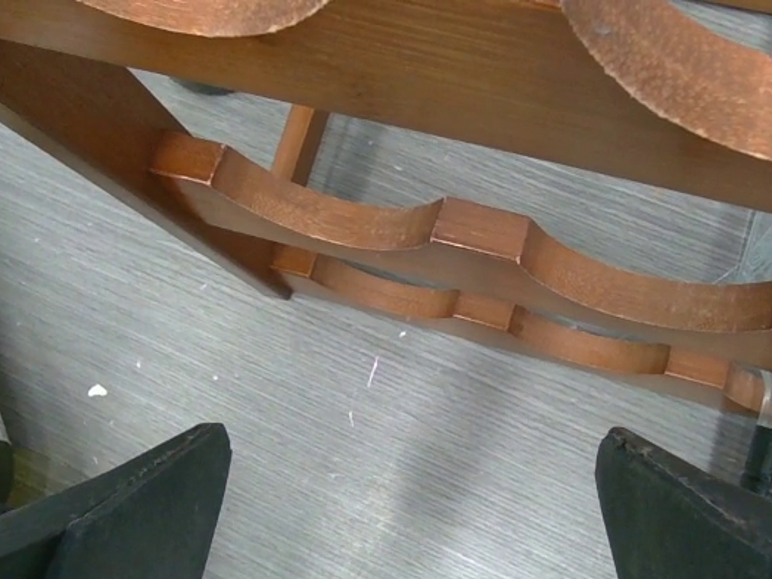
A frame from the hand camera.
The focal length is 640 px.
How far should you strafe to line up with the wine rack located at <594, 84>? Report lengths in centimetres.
2.6 centimeters to the right.

